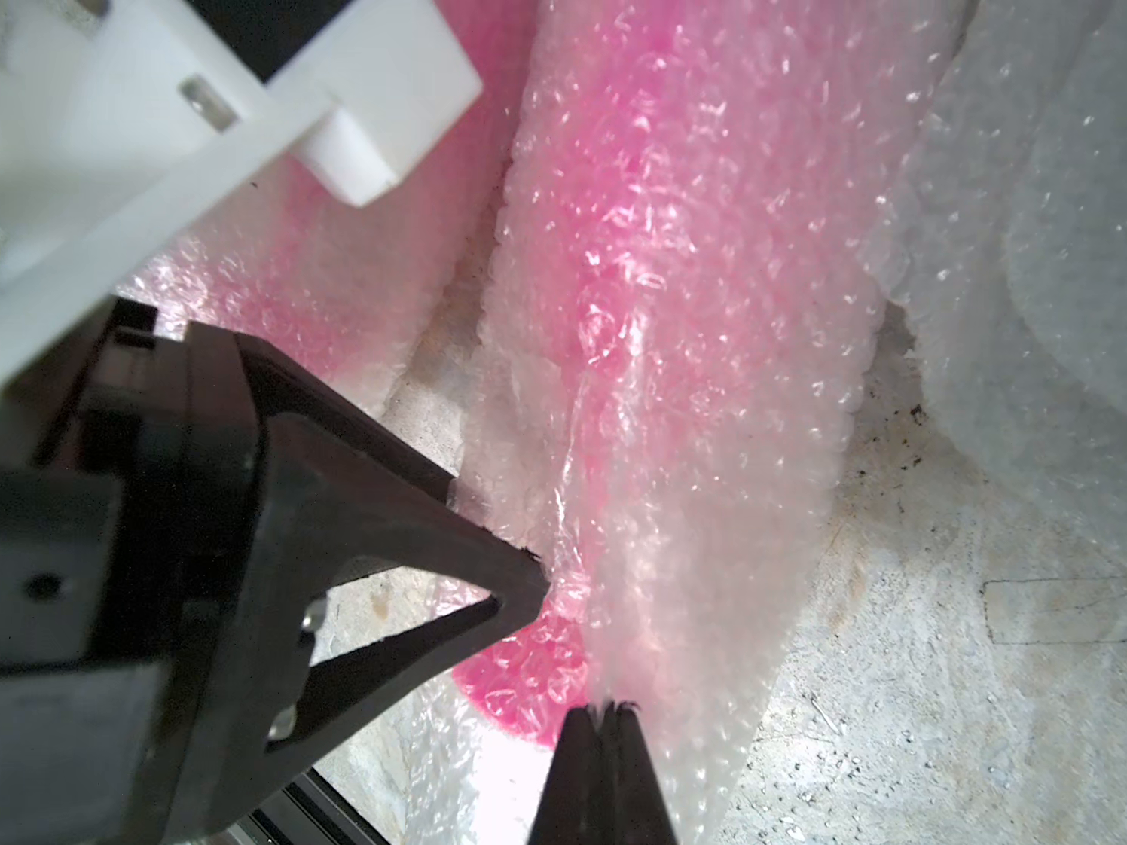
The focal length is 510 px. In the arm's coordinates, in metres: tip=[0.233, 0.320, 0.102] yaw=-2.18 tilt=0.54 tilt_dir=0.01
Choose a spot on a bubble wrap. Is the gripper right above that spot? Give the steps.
Bubble wrap: at (679, 352)
Going straight down, the gripper lands at: (676, 590)
Offset right in the image ≈ 0.012 m
Offset up in the image ≈ 0.070 m
Image right, in the arm's axes = (cos(yaw), sin(yaw)) = (cos(-2.18), sin(-2.18)) = (-0.572, -0.820)
Image up, in the arm's axes = (-sin(yaw), cos(yaw)) = (0.820, -0.572)
Move = offset right × image right + offset up × image up = 0.012 × (-0.572, -0.820) + 0.070 × (0.820, -0.572) = (0.051, -0.050) m
New position = tip + move = (0.233, 0.320) + (0.051, -0.050) = (0.284, 0.270) m
Length of the move = √(0.051² + (-0.050)²) = 0.071 m
Lined up (within 0.02 m)? 0.071 ≥ 0.02, so no
